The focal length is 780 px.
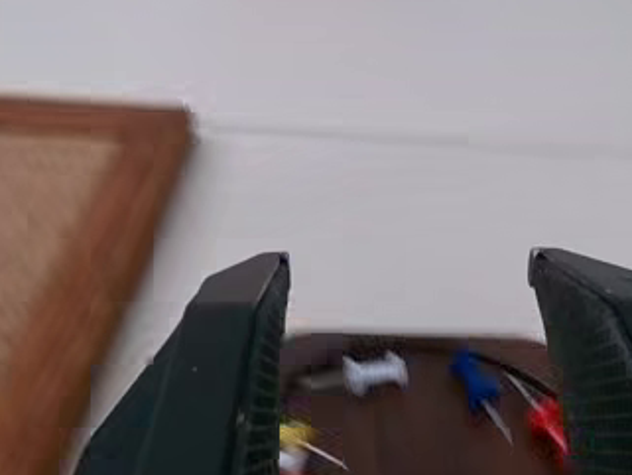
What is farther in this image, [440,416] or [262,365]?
[440,416]

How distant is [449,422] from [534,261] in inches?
3.50

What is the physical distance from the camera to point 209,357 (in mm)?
72

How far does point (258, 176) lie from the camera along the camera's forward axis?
10.13 inches

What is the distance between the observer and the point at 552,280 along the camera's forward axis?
3.66 inches

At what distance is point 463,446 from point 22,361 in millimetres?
104

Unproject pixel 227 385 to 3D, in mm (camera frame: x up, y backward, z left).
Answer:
(-13, -69, 8)

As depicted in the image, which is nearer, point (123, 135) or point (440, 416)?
point (440, 416)

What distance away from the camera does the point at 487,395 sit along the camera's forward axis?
0.597 feet

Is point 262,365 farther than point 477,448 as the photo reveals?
No

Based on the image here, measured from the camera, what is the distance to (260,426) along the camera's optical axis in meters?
0.072

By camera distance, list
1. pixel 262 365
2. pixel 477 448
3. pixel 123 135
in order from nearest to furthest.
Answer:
pixel 262 365 → pixel 477 448 → pixel 123 135

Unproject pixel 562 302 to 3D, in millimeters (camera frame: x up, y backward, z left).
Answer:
(-7, -89, -28)

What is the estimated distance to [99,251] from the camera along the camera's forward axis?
214 millimetres

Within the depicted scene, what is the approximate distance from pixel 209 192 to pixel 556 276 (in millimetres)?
173

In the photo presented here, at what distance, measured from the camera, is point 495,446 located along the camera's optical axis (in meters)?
0.175

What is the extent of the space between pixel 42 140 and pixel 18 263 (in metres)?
0.059

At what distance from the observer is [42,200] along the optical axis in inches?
9.16

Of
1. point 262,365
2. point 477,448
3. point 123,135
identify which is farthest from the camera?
point 123,135

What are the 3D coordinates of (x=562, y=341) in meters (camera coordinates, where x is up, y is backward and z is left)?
(-0.012, -0.089, -0.028)

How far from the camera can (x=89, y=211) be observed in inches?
8.91

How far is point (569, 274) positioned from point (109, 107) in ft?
0.693
